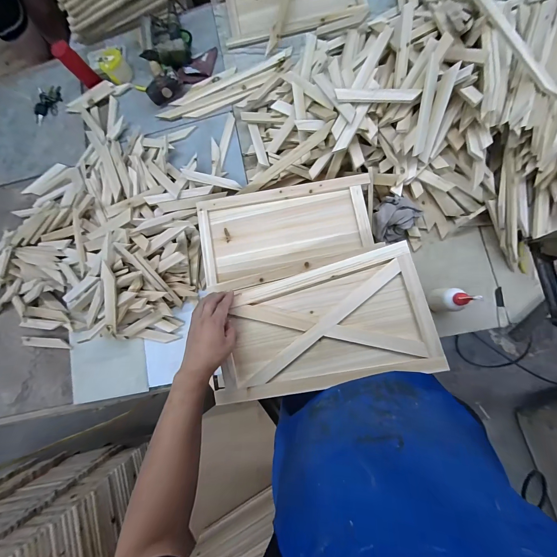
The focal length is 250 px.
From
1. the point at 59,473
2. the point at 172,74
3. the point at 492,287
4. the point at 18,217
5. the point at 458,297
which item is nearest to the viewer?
the point at 458,297

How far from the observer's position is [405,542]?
0.644 ft

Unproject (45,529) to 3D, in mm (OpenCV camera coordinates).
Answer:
(-725, 780, 792)

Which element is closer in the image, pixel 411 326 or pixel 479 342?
pixel 411 326

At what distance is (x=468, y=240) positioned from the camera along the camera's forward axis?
66.7cm

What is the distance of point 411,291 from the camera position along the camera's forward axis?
489mm

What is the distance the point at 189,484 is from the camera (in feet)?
1.257

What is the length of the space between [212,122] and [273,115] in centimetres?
21.0

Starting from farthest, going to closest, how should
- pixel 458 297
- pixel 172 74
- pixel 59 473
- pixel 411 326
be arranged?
1. pixel 59 473
2. pixel 172 74
3. pixel 458 297
4. pixel 411 326

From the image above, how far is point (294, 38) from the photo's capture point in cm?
77.8

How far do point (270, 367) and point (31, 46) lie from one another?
1.827 m

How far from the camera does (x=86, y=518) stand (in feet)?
2.970

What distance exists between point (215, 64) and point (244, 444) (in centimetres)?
134.9

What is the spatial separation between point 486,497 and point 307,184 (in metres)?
0.619

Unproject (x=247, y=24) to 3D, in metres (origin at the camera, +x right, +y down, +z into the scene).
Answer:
(-0.097, -0.815, 0.816)

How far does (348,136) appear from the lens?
60.8cm

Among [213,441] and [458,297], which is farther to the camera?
[213,441]

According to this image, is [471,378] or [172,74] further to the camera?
[471,378]

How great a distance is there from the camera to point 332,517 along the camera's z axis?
8.92 inches

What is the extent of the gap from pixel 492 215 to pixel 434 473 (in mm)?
636

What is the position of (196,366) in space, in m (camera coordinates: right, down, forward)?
(-0.140, 0.151, 0.435)

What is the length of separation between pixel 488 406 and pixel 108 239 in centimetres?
167.6

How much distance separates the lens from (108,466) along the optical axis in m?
1.209
